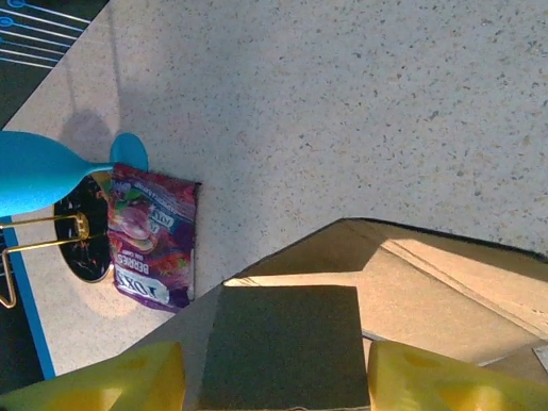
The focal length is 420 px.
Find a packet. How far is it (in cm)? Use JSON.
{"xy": [152, 206], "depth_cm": 43.2}
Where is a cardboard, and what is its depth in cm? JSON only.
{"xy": [275, 365], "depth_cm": 9.7}
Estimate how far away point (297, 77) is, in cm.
34.9
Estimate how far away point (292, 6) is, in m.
0.34
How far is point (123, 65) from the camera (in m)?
0.48
